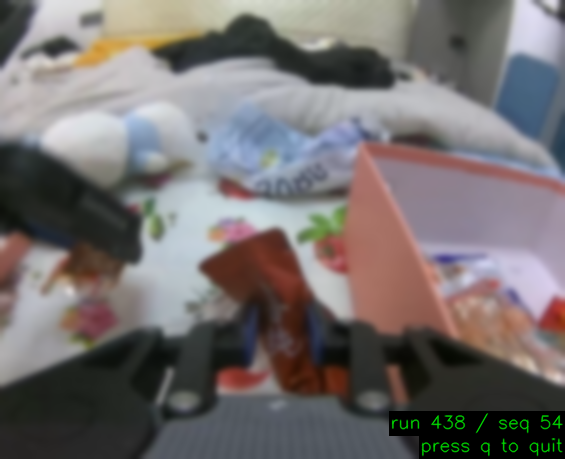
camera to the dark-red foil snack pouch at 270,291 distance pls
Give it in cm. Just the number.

12.7

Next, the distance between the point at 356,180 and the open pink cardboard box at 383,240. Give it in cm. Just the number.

10.3

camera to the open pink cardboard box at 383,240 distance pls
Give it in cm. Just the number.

21.7

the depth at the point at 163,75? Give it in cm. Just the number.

72.7

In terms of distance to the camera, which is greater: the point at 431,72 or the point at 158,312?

point at 431,72

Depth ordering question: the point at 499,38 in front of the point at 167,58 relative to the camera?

nope

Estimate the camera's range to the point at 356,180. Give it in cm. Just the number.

30.4

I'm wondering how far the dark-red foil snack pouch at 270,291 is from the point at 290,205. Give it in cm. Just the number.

28.8

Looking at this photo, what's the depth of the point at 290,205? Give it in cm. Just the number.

41.0

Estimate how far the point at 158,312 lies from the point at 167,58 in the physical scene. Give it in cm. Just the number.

93.3

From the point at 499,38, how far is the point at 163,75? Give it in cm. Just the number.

176.9

